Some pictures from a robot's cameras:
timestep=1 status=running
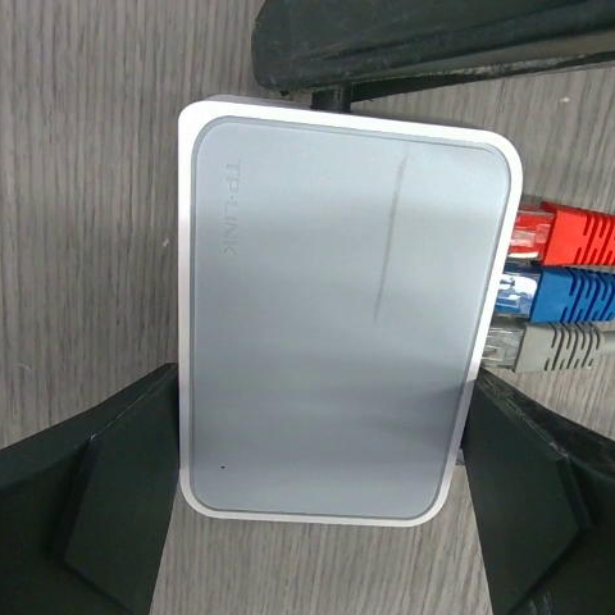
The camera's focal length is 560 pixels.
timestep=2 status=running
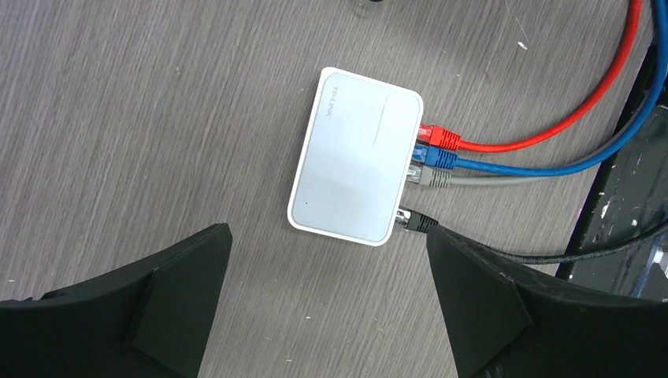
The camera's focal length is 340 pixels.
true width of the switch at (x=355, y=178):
6.9 centimeters
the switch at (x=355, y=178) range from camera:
21.7 centimeters
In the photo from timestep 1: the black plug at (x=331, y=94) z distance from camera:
11.2 centimeters
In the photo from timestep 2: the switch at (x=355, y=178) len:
10.3 centimeters
